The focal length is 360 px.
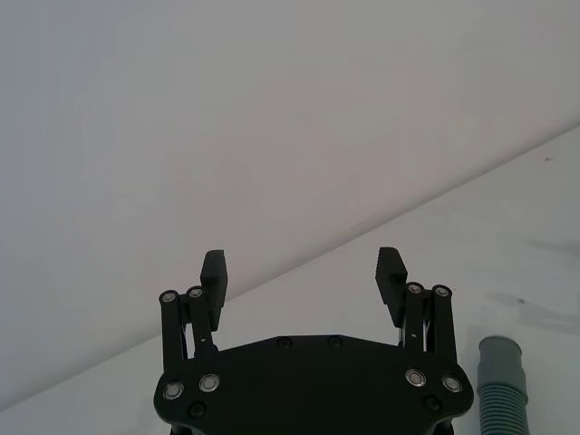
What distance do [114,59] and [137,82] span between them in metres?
0.02

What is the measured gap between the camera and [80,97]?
0.806 ft

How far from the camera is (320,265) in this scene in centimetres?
37.9

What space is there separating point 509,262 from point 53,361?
435mm

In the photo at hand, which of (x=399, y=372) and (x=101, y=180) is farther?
(x=101, y=180)

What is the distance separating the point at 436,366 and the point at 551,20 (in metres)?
0.60

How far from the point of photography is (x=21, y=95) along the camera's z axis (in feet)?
0.75

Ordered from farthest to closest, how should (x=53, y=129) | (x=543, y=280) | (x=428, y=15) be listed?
(x=428, y=15) > (x=543, y=280) > (x=53, y=129)

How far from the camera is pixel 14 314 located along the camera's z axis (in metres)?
0.29

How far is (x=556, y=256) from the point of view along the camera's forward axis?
34.1 cm

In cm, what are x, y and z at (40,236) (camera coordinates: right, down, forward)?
(-19.2, 1.4, 27.3)

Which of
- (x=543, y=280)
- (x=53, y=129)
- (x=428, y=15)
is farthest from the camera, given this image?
(x=428, y=15)

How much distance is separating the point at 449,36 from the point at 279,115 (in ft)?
0.78

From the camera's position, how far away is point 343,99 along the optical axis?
0.38 m

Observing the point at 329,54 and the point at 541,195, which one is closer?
the point at 329,54

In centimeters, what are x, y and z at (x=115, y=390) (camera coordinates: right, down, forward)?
(-14.1, 13.9, 28.7)

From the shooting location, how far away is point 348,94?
379 millimetres

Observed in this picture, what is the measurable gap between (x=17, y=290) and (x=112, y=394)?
11.3cm

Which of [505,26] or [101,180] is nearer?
[101,180]

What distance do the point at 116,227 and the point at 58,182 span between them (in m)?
0.06

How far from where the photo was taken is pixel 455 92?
18.19 inches

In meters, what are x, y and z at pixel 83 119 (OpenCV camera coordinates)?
(-0.146, -0.071, 0.252)

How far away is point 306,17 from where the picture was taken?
318 millimetres
